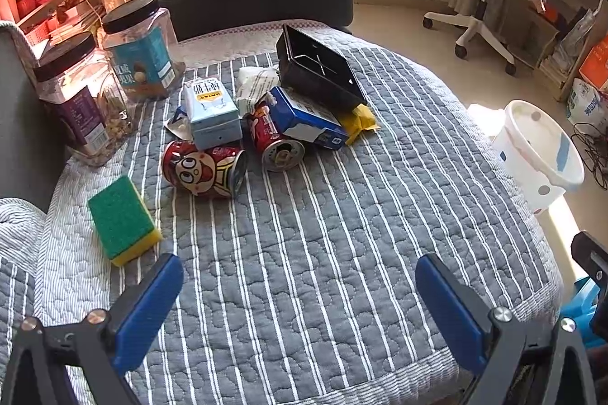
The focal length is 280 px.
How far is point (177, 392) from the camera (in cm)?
16.8
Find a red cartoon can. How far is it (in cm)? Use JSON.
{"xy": [204, 171], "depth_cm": 26.2}
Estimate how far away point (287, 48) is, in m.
0.290
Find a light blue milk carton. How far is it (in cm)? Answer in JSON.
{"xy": [212, 112], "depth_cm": 25.5}
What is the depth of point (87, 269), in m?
0.228
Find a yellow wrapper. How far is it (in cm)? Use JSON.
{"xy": [361, 120], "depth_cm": 34.2}
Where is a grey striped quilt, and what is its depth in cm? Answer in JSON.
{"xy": [333, 256], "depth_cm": 25.1}
